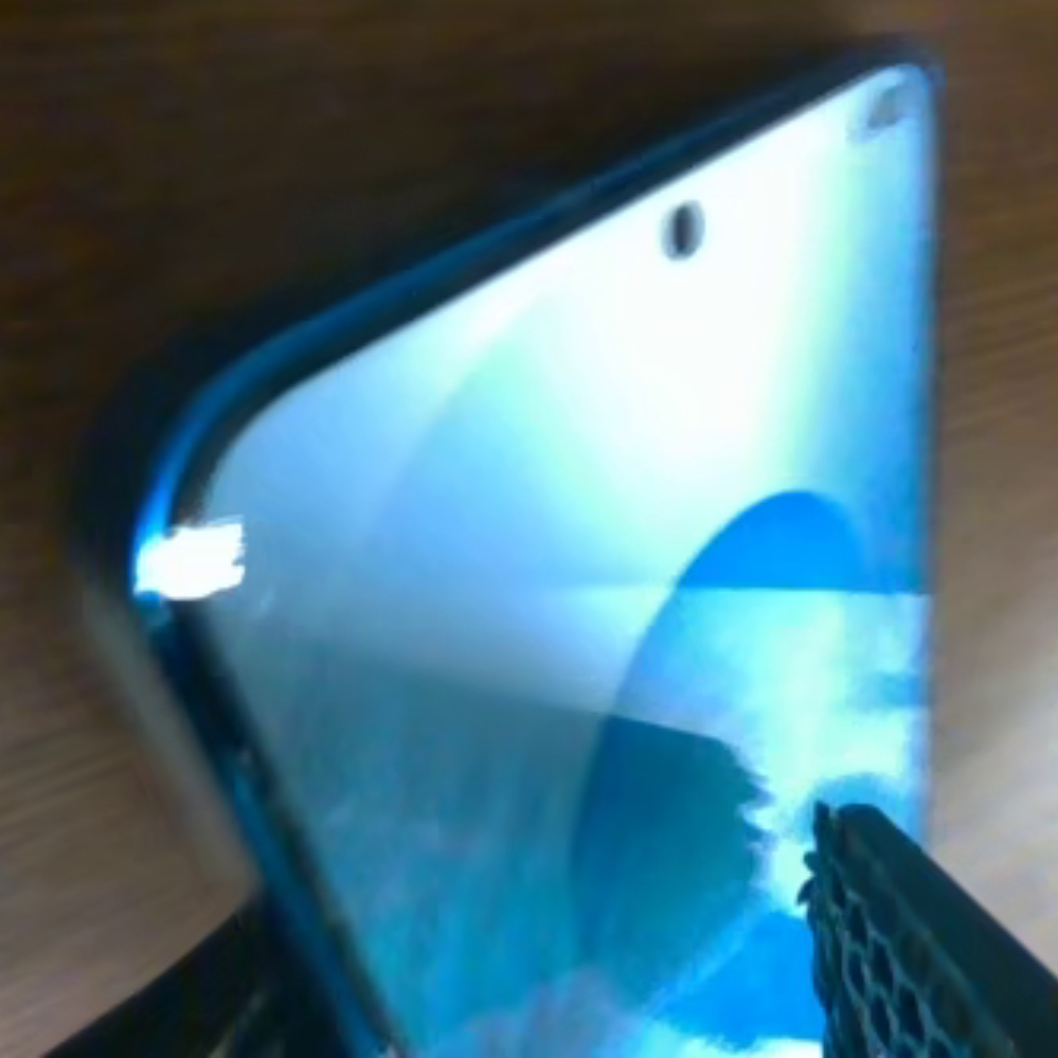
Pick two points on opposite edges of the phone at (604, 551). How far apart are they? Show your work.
Actual size ≈ 7.9 cm
Opposite edges: (77, 551), (926, 551)
Size in pixels = 926 − 77 = 849 px
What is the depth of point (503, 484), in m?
0.076
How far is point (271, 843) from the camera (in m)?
0.075
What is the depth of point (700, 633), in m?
0.093
